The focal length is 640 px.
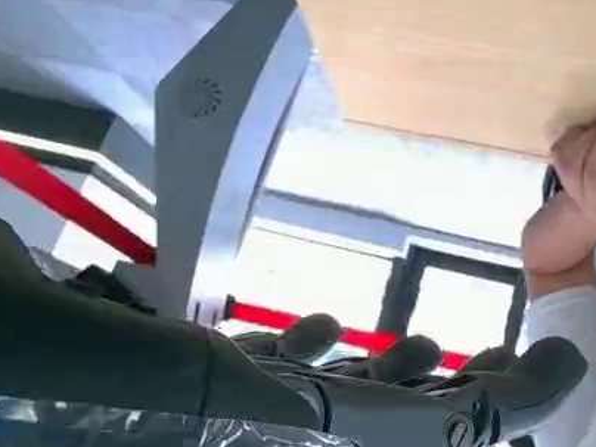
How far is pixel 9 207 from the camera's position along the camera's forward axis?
3.189m

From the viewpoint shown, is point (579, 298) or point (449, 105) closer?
point (449, 105)

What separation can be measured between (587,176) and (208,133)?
3.166 feet

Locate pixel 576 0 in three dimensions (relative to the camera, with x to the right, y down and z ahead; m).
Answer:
(0.166, -0.134, 0.356)

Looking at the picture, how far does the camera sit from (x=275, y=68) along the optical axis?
4.677ft

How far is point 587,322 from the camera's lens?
2.437 feet

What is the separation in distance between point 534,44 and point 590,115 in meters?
0.100

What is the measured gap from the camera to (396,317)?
392.0 centimetres

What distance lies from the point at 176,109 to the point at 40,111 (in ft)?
7.606

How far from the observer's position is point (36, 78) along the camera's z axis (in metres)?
3.219

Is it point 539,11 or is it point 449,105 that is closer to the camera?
point 539,11

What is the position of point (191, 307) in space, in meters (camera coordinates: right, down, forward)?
(-0.194, 0.157, 1.255)

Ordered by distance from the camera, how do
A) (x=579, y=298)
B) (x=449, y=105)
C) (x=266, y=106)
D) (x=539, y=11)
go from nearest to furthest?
(x=539, y=11) → (x=449, y=105) → (x=579, y=298) → (x=266, y=106)

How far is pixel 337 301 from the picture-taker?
13.452 ft

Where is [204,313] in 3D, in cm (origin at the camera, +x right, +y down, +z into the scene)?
(-18.1, 18.0, 134.1)

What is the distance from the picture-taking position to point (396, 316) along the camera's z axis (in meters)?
3.921

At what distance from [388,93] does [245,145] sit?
0.858m

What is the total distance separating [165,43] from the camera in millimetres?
2382

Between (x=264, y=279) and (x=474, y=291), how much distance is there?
134.3 centimetres

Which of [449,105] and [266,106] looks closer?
[449,105]

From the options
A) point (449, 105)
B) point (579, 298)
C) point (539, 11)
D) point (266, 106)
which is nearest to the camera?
point (539, 11)

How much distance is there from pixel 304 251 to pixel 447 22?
3.805m

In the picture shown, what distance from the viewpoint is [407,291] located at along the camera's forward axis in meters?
3.946
